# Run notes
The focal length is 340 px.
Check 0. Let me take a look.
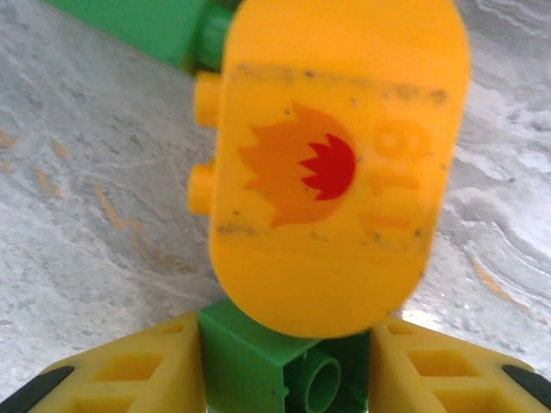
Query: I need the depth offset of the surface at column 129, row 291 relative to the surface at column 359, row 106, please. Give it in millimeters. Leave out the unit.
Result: 40
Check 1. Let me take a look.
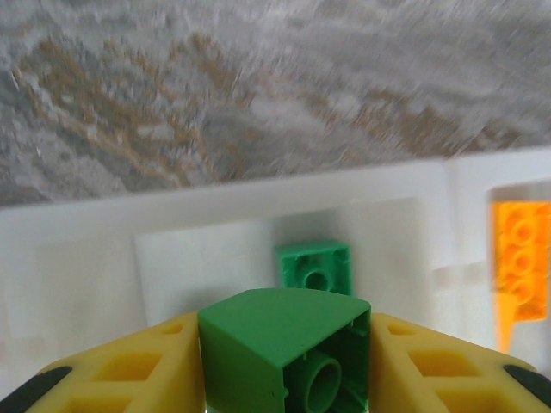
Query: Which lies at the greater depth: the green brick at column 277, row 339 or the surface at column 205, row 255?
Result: surface at column 205, row 255
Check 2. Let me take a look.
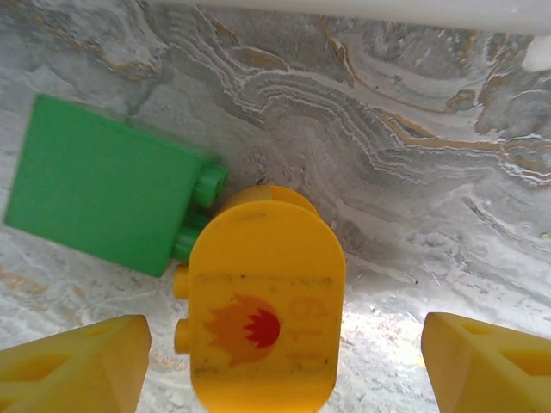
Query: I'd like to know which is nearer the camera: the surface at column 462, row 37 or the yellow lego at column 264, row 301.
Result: yellow lego at column 264, row 301
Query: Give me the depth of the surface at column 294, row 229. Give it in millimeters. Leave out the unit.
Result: 80
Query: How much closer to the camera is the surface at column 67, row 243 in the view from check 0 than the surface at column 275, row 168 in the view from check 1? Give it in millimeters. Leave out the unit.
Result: 79
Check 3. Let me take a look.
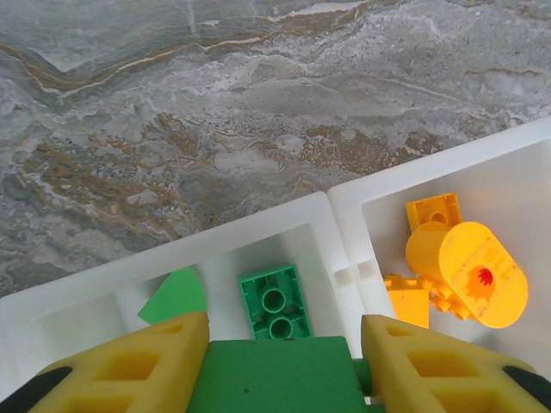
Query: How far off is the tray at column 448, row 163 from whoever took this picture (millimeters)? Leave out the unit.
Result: 142
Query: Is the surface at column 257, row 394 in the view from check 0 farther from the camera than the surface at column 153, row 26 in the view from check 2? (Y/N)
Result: N
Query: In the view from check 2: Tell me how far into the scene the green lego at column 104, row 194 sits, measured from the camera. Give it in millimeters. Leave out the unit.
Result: 76
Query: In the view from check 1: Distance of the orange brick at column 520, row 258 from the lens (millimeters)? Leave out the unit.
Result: 173
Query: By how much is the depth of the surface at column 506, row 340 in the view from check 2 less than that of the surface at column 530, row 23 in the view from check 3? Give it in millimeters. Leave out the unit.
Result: 178
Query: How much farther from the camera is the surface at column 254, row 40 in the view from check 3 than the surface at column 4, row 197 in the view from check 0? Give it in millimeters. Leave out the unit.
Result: 124
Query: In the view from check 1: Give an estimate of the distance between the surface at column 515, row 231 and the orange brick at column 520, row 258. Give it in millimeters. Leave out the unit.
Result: 14
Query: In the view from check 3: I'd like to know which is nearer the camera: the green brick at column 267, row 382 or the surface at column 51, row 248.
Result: green brick at column 267, row 382
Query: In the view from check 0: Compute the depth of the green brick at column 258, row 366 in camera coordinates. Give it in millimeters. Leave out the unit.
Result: 70
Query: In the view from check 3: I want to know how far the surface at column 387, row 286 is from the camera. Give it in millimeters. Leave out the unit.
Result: 190
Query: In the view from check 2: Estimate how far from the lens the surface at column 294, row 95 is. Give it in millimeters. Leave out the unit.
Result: 105
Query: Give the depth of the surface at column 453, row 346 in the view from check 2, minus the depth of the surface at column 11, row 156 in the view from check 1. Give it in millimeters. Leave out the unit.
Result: -73
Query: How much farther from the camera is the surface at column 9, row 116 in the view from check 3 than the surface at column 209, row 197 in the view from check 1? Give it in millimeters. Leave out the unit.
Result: 96
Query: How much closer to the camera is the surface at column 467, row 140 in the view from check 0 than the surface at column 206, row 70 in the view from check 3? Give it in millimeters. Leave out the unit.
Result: 119
